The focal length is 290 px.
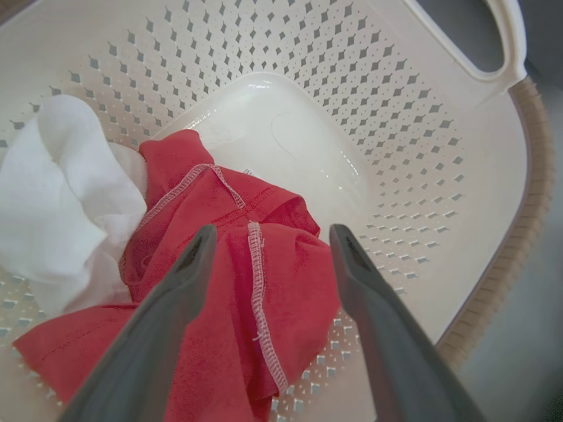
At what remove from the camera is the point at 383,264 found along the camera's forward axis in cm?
18.3

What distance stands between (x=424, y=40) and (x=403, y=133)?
0.06 m

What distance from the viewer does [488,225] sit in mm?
144

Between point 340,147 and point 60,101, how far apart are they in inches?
8.26

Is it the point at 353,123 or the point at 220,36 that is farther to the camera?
the point at 353,123

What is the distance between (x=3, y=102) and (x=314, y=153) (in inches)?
8.54

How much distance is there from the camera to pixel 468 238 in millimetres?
149

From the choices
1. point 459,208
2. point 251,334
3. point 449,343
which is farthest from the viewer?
point 459,208

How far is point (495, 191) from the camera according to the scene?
152 millimetres

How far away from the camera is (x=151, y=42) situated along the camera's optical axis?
0.17m

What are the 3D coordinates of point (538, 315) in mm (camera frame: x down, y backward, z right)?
(123, -319, 301)

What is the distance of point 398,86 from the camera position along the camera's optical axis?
20.0 cm

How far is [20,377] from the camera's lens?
112 millimetres

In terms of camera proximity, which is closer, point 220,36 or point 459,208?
point 459,208

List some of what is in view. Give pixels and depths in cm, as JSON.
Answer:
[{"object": "basket floor", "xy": [272, 140], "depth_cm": 26.3}, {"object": "red cloth", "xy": [254, 281], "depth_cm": 13.9}]

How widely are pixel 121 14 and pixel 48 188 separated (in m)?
0.10

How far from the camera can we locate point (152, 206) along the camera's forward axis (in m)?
0.18

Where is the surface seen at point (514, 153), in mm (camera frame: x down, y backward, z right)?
(-31, -151, 124)
